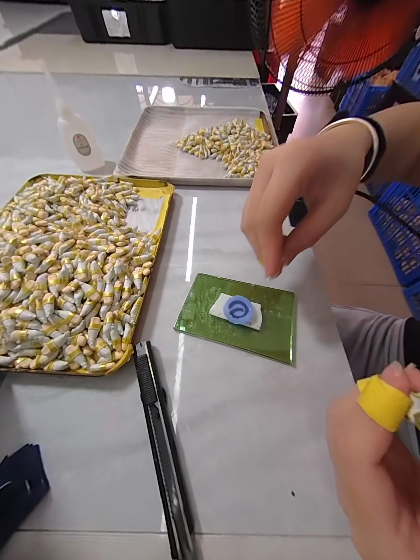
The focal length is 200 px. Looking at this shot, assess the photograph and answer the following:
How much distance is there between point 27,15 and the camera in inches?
35.76

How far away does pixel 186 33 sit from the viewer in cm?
58.9

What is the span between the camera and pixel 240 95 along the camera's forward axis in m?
0.48

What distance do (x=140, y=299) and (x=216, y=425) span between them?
120mm

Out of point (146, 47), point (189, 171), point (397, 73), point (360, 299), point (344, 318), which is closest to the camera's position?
point (189, 171)

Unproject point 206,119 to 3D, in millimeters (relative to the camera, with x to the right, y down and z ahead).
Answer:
(-7, -318, 395)

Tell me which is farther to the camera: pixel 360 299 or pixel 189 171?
pixel 360 299

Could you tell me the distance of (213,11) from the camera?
537mm

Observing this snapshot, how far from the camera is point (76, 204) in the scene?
239mm

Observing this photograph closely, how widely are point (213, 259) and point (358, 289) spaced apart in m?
1.15

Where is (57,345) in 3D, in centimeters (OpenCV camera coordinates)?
(-12.0, 5.2, 15.6)

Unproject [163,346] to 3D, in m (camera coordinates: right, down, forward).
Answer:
(-0.042, 0.059, 0.178)

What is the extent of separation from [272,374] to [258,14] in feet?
2.32

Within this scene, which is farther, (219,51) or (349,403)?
(219,51)

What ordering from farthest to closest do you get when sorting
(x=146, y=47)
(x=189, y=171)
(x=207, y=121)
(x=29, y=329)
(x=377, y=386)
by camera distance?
(x=146, y=47)
(x=207, y=121)
(x=189, y=171)
(x=29, y=329)
(x=377, y=386)

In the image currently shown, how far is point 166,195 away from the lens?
0.900ft

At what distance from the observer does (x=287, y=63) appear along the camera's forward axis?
1.663 feet

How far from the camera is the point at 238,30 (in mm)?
567

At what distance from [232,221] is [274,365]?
7.00 inches

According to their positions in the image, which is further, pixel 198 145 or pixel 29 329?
pixel 198 145

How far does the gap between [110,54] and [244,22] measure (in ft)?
1.41

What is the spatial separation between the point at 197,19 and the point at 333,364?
90.6cm

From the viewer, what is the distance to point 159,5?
55.0 centimetres
